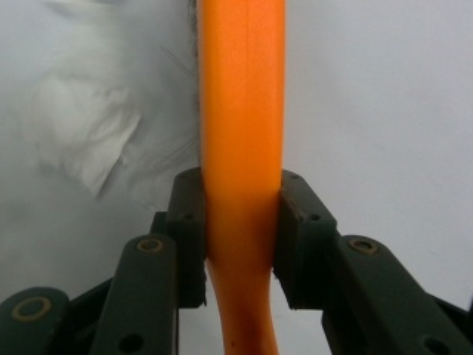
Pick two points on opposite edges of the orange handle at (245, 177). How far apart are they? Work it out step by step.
Actual size ≈ 2.1 cm
Endpoints: (204, 177), (280, 177)
Size in pixels = 280 − 204 = 76 px
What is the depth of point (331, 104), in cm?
16.5
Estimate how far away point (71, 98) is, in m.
0.143
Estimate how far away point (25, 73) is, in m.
0.140
